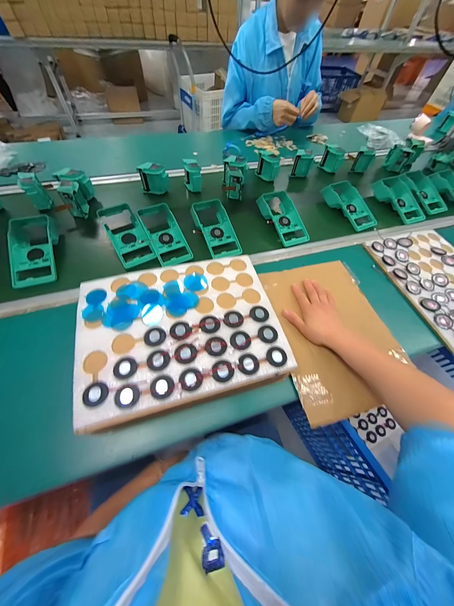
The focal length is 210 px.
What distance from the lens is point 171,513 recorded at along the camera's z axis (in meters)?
0.174

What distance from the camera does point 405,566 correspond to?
144 millimetres

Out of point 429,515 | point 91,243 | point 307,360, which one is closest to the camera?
point 429,515

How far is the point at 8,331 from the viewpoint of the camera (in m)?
0.460

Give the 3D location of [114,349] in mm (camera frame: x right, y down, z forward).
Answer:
(-176, 73, 335)

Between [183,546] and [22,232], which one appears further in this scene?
[22,232]

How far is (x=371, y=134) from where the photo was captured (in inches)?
40.27

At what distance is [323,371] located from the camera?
15.89 inches

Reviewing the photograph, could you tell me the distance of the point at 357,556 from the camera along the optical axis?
15.6cm

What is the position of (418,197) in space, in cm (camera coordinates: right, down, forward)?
(64.8, -35.5, 72.5)

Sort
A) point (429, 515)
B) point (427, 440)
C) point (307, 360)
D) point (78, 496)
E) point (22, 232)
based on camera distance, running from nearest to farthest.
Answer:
point (429, 515), point (427, 440), point (307, 360), point (22, 232), point (78, 496)

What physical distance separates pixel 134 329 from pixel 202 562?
0.914ft

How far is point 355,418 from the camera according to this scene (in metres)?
0.773

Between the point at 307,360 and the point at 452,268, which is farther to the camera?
the point at 452,268

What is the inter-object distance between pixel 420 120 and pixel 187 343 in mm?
1509

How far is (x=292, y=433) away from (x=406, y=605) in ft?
3.213

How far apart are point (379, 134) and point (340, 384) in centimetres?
123.8

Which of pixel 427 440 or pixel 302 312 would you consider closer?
pixel 427 440

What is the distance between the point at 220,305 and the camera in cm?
38.3

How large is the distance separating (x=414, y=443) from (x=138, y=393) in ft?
1.150

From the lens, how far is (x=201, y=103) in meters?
2.102

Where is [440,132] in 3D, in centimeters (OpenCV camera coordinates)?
(118.5, -94.6, 118.9)

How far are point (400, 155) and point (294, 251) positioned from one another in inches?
28.23
